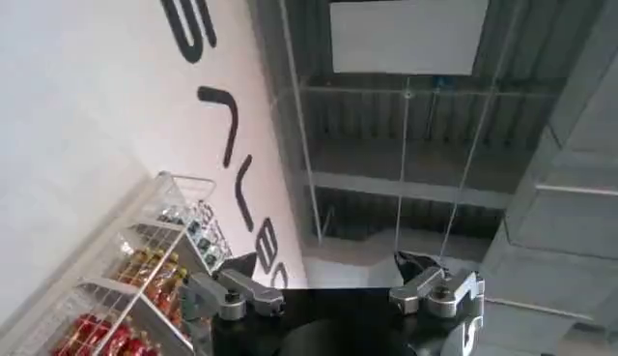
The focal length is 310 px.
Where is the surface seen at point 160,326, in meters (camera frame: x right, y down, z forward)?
(-0.029, 0.031, 0.064)

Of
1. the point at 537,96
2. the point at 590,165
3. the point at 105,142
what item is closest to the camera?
the point at 105,142

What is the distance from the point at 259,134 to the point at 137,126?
6.3cm

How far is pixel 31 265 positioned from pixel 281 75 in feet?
0.38

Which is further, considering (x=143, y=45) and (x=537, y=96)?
(x=537, y=96)

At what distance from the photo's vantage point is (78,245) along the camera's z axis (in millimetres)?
61

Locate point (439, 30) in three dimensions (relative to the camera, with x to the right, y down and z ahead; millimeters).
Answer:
(50, -52, 111)

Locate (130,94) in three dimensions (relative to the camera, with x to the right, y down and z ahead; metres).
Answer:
(-0.038, -0.018, 0.069)

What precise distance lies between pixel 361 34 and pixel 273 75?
4.0 cm

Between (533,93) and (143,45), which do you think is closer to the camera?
(143,45)

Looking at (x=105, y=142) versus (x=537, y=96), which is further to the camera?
(x=537, y=96)

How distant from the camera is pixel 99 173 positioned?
0.211ft

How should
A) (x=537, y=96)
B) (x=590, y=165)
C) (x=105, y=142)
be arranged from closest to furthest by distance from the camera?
1. (x=105, y=142)
2. (x=590, y=165)
3. (x=537, y=96)

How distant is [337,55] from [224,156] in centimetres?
6.3

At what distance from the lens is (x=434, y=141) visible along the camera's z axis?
18.8 centimetres

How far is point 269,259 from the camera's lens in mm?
155

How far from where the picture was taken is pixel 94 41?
0.197 ft

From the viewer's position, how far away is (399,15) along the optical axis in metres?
0.11

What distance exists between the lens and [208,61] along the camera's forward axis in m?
0.09

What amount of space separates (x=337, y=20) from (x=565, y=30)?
0.10 meters

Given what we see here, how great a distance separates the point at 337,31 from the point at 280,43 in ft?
0.09

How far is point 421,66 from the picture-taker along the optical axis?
0.12m

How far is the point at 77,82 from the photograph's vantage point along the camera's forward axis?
0.190 feet
